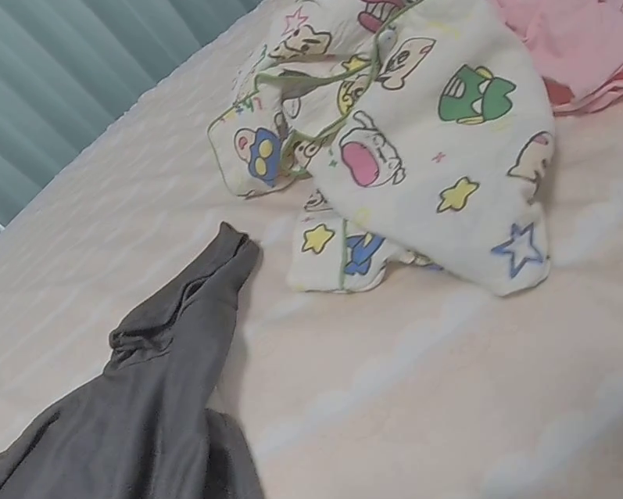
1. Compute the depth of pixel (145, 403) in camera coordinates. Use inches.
approximately 9.2 inches
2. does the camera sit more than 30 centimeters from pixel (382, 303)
no
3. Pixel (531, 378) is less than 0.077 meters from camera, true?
no
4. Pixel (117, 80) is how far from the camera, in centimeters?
approximately 129.6 centimeters
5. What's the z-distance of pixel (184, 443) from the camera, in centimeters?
approximately 19.0 centimeters
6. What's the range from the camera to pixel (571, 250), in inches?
approximately 7.8 inches
